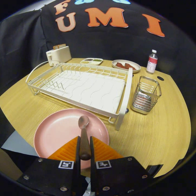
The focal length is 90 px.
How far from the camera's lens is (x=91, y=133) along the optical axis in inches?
8.40

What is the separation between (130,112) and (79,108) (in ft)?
0.543

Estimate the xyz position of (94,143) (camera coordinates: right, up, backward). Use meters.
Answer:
(-0.002, -0.077, -0.117)

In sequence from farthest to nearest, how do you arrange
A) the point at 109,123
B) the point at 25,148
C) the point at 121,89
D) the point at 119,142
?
the point at 25,148 → the point at 121,89 → the point at 109,123 → the point at 119,142

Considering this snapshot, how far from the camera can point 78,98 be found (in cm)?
30.8

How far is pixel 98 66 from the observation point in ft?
1.241

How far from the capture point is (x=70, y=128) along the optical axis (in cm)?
22.2

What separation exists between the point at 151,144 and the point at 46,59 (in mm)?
1289

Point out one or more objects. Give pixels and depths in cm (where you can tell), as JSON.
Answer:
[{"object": "small bottle", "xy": [152, 61], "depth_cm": 44.0}, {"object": "square wire basket", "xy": [146, 94]}, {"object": "cream toaster", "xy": [58, 55], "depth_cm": 53.4}, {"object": "pink plate", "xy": [60, 130], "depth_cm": 21.4}, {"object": "dish rack", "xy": [82, 87], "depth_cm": 36.1}, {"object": "light wood-grain table", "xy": [152, 133], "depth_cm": 20.2}]

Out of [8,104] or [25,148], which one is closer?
[8,104]

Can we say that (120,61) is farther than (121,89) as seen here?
Yes

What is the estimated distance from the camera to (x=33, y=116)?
24.5 cm

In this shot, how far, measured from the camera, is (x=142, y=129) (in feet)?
0.709

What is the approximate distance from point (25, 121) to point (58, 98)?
16.0 centimetres

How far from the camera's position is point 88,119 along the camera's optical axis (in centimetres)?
22.9

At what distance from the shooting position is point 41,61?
0.864m

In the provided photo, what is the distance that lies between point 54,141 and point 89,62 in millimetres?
611

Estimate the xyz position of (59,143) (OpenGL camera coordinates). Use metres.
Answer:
(-0.096, -0.137, -0.187)
